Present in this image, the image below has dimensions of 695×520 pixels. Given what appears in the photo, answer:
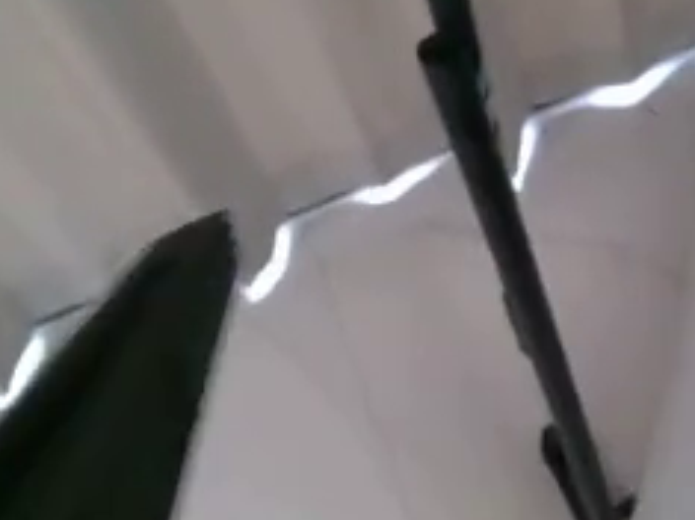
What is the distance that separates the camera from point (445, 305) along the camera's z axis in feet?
4.484

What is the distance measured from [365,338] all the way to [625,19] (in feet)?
1.995

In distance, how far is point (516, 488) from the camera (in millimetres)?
1159

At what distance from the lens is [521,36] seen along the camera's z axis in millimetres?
1397

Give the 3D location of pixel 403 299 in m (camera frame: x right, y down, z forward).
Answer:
(0.084, 0.058, 1.399)

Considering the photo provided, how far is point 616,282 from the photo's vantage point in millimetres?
1292

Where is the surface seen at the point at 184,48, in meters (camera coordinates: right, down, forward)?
(-0.207, -0.277, 1.308)

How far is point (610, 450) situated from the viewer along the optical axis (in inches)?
44.58

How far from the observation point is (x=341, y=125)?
4.756ft

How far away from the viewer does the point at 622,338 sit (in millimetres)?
1234

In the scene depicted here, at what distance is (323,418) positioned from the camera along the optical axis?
131.7cm

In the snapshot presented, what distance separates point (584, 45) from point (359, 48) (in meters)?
0.345

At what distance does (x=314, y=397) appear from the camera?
134.3 cm

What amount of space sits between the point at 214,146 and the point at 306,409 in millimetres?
389

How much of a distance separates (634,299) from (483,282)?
0.218 m

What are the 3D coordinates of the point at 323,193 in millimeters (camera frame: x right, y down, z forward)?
(-32, -105, 1545)

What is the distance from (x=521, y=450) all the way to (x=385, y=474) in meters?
0.178

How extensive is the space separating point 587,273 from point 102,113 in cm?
67.6
